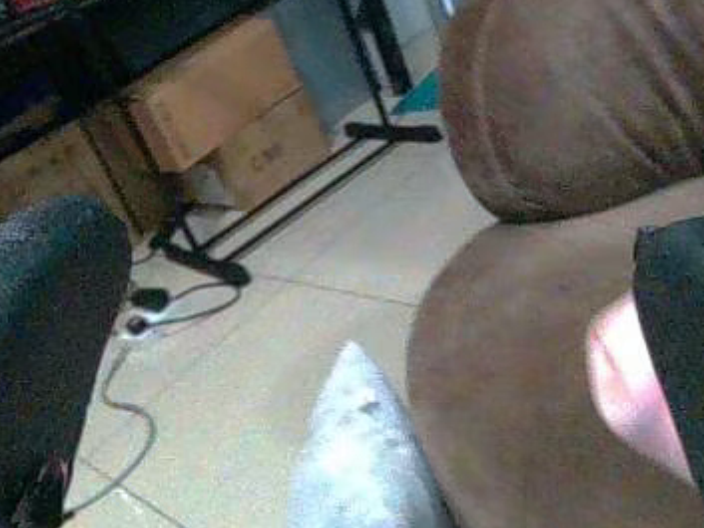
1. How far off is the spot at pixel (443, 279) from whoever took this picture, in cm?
83.5
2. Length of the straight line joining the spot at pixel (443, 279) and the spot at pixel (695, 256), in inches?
29.4
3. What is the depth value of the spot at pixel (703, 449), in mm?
96
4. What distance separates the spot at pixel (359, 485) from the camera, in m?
0.650
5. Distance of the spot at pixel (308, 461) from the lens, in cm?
71.9
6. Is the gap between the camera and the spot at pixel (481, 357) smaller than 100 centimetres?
yes
